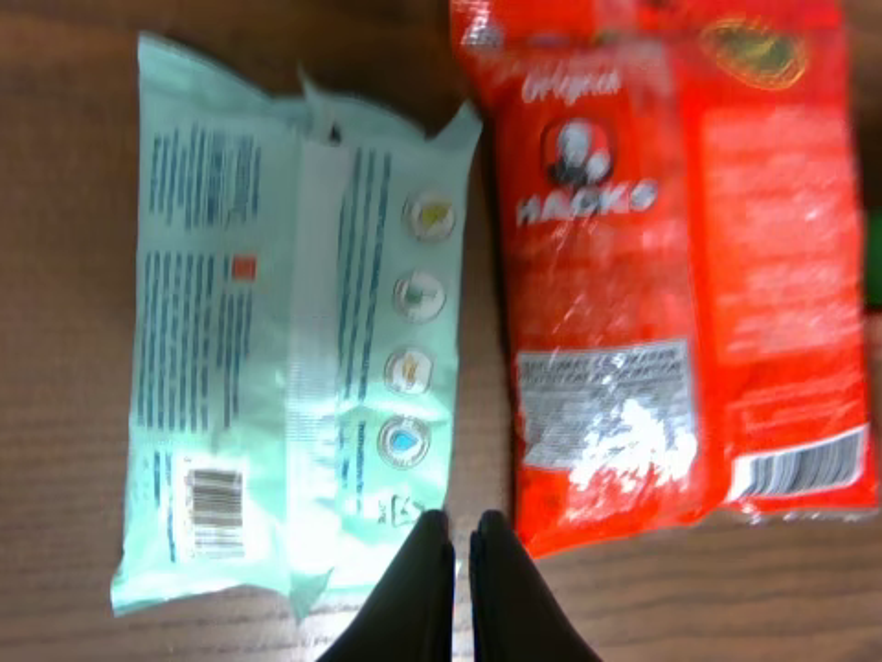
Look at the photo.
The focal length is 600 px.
the pale green packet at (234, 523) maximum length: 0.122 meters
the pale green packet at (234, 523) depth estimate: 0.141 meters
required jaw opening for the pale green packet at (234, 523): 0.045 meters
